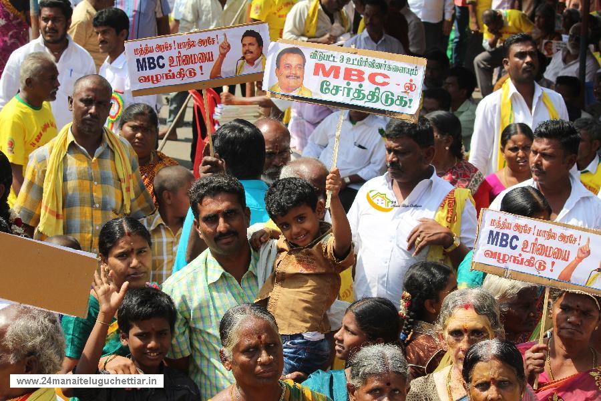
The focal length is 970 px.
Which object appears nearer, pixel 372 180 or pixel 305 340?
pixel 305 340

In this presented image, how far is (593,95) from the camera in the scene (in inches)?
400

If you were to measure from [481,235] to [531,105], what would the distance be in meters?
3.16

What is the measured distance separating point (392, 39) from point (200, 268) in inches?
212

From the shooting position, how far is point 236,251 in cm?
471

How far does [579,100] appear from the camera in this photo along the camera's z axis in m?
9.28

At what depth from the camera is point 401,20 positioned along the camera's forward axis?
1004 cm

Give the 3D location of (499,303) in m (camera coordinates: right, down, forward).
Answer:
(1.01, 0.53, 4.93)

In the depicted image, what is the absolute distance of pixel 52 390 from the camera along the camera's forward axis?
365cm

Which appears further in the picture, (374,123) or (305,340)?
(374,123)

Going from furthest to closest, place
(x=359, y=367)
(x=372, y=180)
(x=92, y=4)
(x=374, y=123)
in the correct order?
(x=92, y=4) → (x=374, y=123) → (x=372, y=180) → (x=359, y=367)

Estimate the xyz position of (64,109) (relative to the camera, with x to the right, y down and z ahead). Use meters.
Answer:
(-1.97, -0.76, 8.07)

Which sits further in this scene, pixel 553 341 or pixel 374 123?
pixel 374 123

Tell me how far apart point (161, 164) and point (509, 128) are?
2.46 metres

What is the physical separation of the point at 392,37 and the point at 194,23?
8.05 feet

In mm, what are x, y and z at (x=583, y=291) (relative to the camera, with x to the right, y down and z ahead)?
(1280, 409, 4371)

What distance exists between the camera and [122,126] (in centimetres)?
693

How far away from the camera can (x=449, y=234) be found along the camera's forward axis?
5.42 metres

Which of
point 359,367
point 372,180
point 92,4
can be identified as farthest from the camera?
point 92,4

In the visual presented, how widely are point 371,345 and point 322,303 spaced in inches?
16.5

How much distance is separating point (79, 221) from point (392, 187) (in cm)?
191

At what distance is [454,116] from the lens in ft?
22.5

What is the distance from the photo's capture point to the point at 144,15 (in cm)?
1003
